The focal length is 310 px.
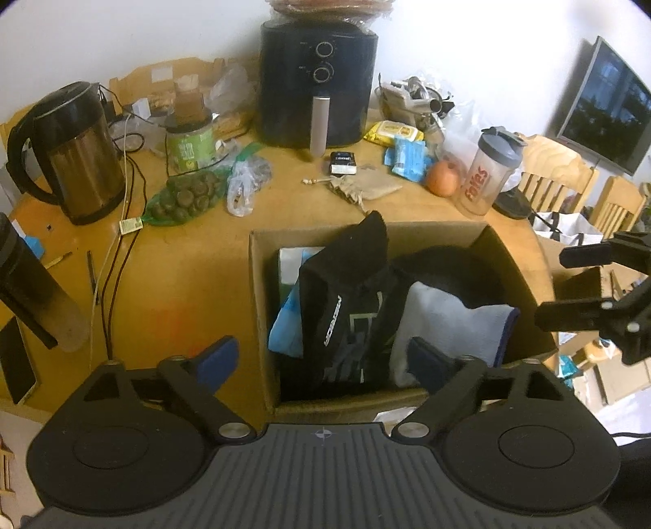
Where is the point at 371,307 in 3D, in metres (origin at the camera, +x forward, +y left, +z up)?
(0.218, -0.035, -0.028)

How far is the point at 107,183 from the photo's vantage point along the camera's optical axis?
1.440 feet

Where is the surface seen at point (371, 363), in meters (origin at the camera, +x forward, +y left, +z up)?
(0.212, -0.035, -0.069)

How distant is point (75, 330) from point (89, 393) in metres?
0.353

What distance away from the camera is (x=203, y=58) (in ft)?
2.249

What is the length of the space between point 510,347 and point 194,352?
36.0cm

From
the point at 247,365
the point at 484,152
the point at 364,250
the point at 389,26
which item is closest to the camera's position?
the point at 364,250

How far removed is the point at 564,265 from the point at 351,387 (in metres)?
0.205

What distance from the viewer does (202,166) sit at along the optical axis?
51.8 centimetres

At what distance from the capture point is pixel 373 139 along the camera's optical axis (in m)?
0.665

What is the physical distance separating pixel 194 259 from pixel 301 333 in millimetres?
286

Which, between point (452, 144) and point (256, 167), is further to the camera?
point (452, 144)

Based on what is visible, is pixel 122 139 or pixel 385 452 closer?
pixel 385 452

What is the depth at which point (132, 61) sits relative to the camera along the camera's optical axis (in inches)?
24.67

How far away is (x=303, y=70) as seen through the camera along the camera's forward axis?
1.533 ft

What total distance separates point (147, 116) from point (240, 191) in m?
0.405

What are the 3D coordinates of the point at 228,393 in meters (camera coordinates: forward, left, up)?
(0.315, 0.109, -0.142)

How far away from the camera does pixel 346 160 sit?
1.799ft

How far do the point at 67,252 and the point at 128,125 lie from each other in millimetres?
363

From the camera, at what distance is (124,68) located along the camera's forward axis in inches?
24.96

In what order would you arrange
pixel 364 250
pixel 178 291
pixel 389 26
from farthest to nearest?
pixel 389 26 > pixel 178 291 > pixel 364 250

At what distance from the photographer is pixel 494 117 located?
0.926 meters

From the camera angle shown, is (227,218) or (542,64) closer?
(227,218)
